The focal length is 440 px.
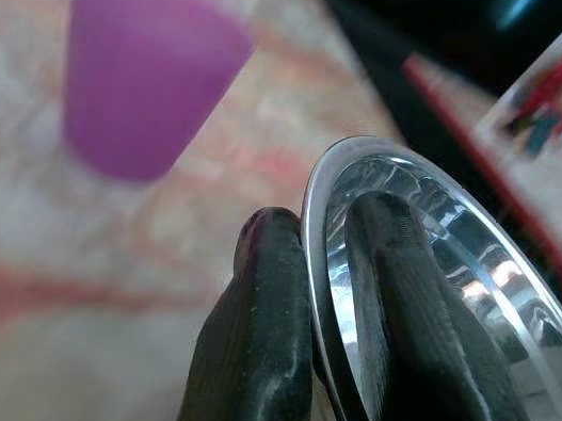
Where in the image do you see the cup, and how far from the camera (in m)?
(142, 77), 0.158 m

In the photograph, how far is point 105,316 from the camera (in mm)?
156

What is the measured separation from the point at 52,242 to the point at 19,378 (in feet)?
0.174

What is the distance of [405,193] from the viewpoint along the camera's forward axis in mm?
162

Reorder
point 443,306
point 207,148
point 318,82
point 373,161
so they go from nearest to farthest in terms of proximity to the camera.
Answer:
point 443,306, point 373,161, point 207,148, point 318,82

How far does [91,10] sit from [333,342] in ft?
0.473

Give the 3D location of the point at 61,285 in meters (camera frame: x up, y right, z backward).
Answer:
(-0.027, -0.078, -0.156)

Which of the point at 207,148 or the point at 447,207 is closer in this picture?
the point at 447,207

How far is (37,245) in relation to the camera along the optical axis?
16.2 centimetres

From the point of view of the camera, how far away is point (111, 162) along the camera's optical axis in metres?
0.190

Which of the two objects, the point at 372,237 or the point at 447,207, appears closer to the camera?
the point at 372,237

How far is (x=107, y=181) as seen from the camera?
20.1cm

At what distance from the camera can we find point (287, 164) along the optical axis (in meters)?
0.293

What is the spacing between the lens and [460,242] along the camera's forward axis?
180 mm

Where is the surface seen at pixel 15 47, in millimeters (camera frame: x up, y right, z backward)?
(88, -143, -234)

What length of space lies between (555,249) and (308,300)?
544 millimetres

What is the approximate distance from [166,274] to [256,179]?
0.097 metres

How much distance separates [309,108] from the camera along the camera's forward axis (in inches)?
14.94
